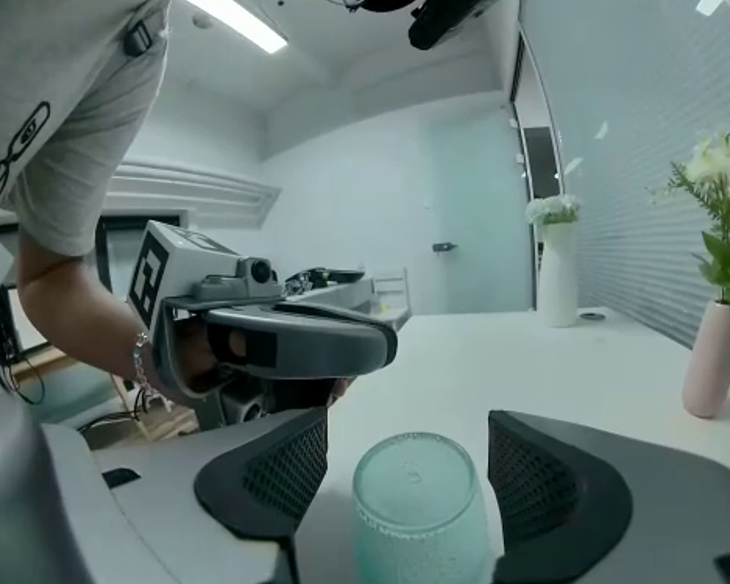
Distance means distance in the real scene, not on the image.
Q1. If I drew a straight line from point (x=343, y=245) to point (x=350, y=127), how long would it be? Tell me briefly.
A1. The distance separating point (x=343, y=245) and point (x=350, y=127) is roughly 1.34 m.

Q2. the depth at point (x=560, y=356)? Answer in a sentence.
A2. In this image, the depth of point (x=560, y=356) is roughly 0.31 m.

Q3. From where this photo was taken, how far away is the white tabletop at pixel (x=524, y=361)? Answer in a sentence.
A3. The distance from the camera to the white tabletop at pixel (x=524, y=361) is 0.33 m.

Q4. How far would I have to move to get from point (x=409, y=186) to the white tabletop at pixel (x=524, y=361) in a straight line? Answer in a sentence.
A4. Going straight from point (x=409, y=186) to the white tabletop at pixel (x=524, y=361) covers 2.15 m.

Q5. Which one is deeper in the image, point (x=429, y=138) or point (x=350, y=127)? Answer in a sentence.
A5. From the camera's viewpoint, the farther of point (x=350, y=127) and point (x=429, y=138) is point (x=350, y=127).

Q6. Report the depth difference of point (x=343, y=245) with respect to point (x=389, y=411). Answer in a sentence.
A6. Point (x=343, y=245) sits deeper in the scene than point (x=389, y=411), by 2.29 m.

Q7. What depth would a depth sensor at the camera report for point (x=409, y=186)? Tell me briefly.
A7. The distance between the lens and point (x=409, y=186) is 2.14 m.

Q8. Point (x=414, y=200) — depth? Tell me briefly.
A8. The distance from the camera to point (x=414, y=200) is 2.14 m.

